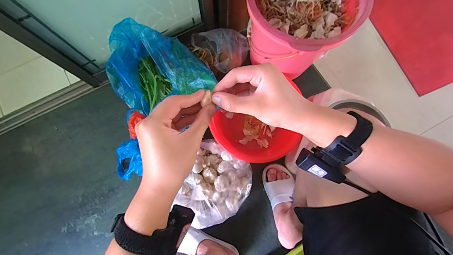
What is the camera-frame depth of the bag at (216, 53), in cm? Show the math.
Edge pixels: (192, 51), (248, 50)
Physical size across the view ≈ 23.2 cm
Size in the image = √((248 - 192)² + (51 - 50)²) = 56 px
Focal length ≈ 200 px
Depth = focal length · physical size / size in the image = 200 · 23.2 / 56 = 82.9 cm
